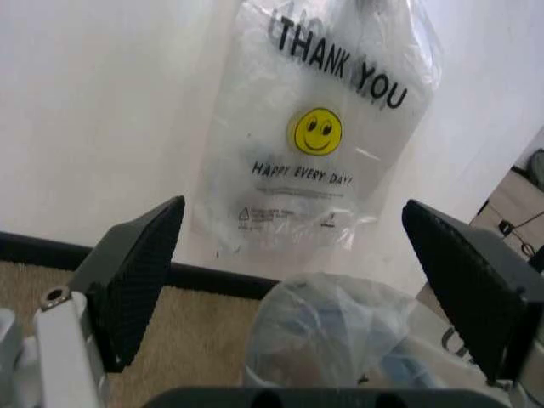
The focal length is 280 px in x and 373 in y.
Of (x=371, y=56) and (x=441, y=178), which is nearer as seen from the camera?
(x=371, y=56)

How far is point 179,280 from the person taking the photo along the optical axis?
60.5 cm

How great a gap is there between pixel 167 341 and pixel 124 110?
1.070 ft

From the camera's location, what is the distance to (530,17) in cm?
46.8

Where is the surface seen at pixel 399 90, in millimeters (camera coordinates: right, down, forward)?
(202, -138, 438)

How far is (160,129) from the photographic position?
17.51 inches

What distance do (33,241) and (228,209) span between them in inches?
15.05

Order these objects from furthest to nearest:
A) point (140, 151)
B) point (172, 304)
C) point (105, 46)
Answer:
point (172, 304), point (140, 151), point (105, 46)

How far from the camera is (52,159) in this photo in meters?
0.437

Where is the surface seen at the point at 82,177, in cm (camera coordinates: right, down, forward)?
(-31.8, -3.6, 46.0)

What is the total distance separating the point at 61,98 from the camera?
397 mm

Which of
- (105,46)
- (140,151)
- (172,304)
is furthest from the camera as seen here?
(172,304)

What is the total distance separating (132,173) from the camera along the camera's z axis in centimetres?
47.3

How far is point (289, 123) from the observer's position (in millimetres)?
405

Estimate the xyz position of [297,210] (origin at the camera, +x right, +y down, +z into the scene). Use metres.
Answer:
(0.046, 0.006, 0.494)

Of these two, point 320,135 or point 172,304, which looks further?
point 172,304

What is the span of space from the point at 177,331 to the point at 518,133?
778 mm

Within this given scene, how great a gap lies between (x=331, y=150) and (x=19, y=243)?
0.573 metres

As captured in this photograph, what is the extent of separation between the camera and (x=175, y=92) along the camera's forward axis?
0.422m

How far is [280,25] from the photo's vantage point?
346mm

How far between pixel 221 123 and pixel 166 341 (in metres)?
0.349

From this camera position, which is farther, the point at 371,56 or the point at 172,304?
the point at 172,304

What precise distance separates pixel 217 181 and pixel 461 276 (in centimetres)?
34.1
